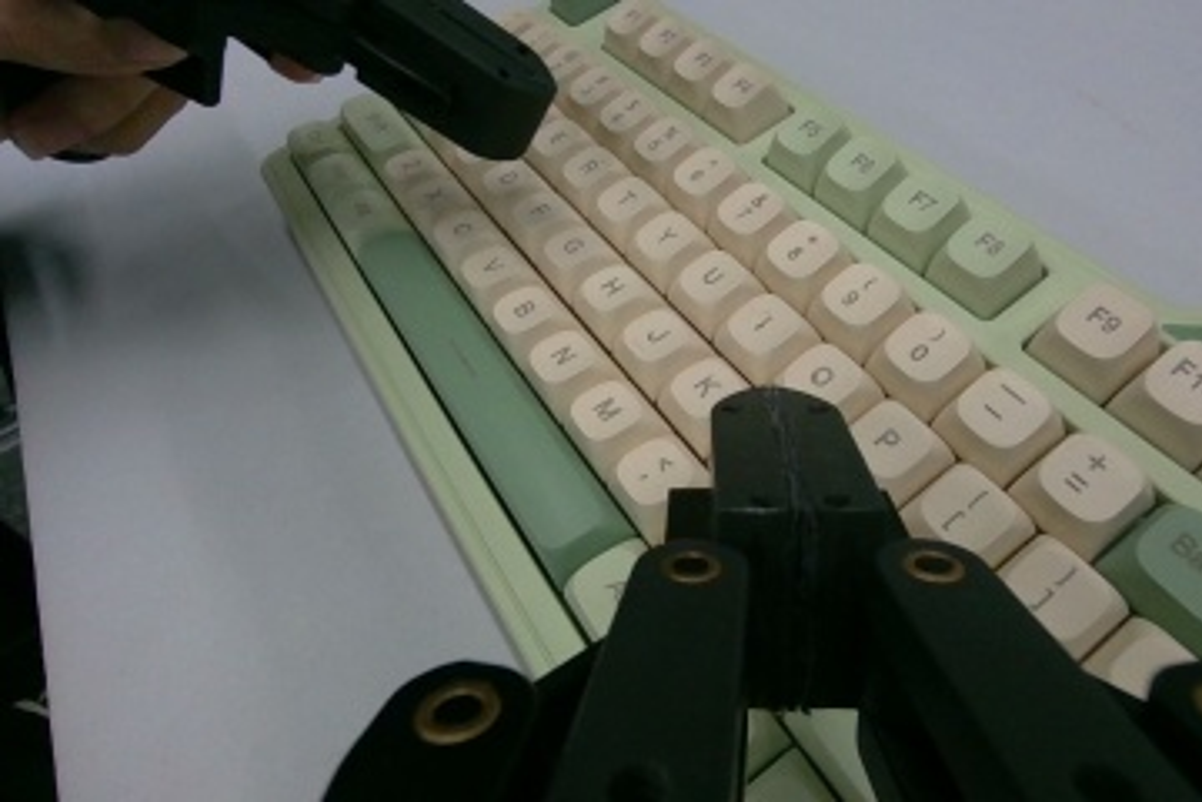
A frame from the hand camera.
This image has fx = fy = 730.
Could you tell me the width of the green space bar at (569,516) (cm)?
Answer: 1.6 cm.
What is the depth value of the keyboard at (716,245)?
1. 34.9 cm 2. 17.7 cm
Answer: 2
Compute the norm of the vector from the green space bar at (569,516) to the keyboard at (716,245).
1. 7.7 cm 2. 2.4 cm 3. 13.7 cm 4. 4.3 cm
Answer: 1
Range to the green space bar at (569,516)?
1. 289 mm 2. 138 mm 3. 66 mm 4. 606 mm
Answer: 2
